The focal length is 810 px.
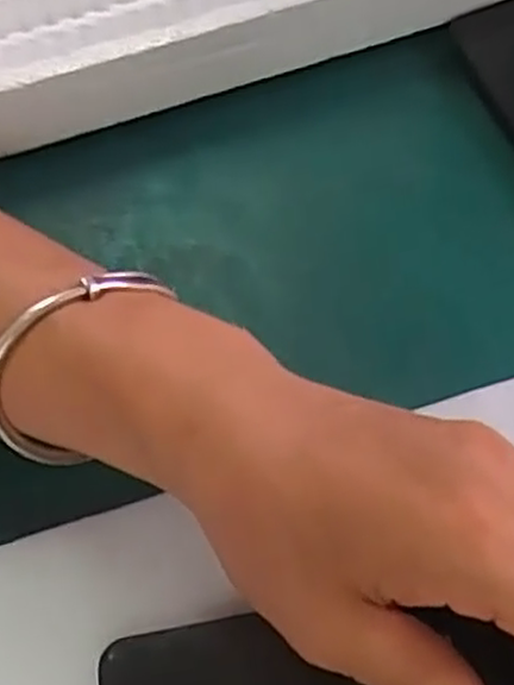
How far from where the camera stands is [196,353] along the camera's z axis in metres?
0.23

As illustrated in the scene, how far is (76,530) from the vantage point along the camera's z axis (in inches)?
10.05

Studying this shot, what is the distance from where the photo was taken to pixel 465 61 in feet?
1.16

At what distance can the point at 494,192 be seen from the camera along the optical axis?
316 mm

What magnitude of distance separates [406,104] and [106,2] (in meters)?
0.13

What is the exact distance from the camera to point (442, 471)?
187 mm

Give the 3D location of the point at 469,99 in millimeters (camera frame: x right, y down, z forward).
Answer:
(90, -101, 343)

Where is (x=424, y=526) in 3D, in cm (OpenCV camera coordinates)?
(3.9, 4.3, 18.0)

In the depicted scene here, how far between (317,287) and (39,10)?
0.16 meters

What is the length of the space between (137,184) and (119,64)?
44mm

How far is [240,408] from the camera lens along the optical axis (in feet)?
0.71

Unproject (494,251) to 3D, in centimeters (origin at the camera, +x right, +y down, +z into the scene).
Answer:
(9.0, -3.3, 30.1)

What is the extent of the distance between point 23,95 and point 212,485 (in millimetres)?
175

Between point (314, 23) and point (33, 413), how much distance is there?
0.19m

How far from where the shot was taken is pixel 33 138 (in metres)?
0.33

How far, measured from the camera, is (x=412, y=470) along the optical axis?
0.19m

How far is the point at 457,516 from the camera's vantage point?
0.588 ft
